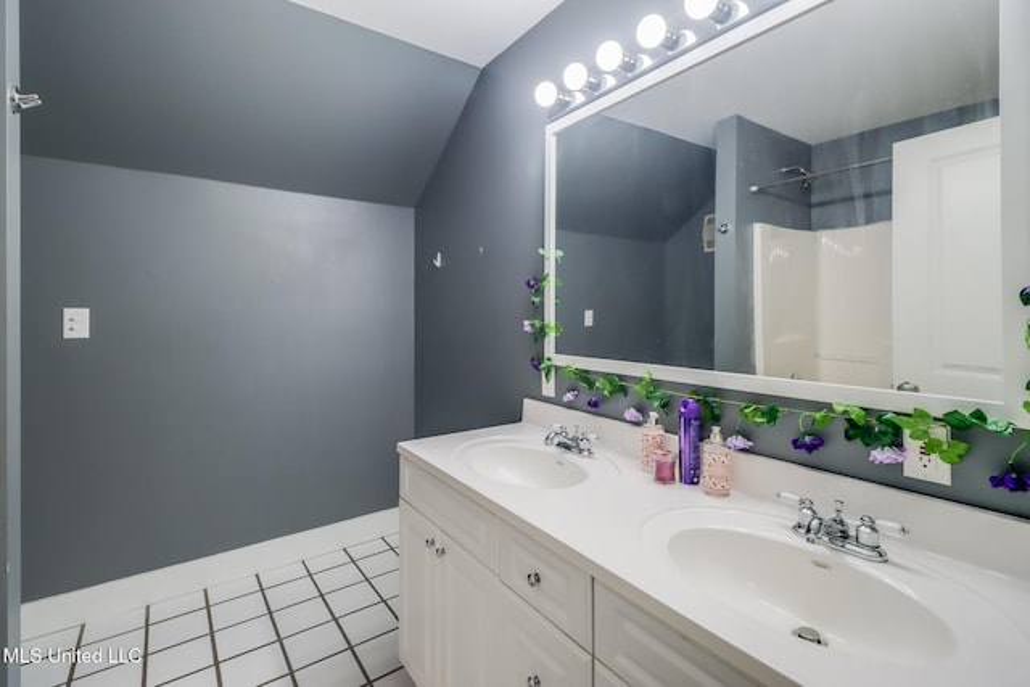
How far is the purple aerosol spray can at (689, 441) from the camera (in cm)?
118.9
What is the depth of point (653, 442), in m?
1.280
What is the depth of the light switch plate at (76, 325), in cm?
186.2
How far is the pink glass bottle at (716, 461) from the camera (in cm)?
112.1
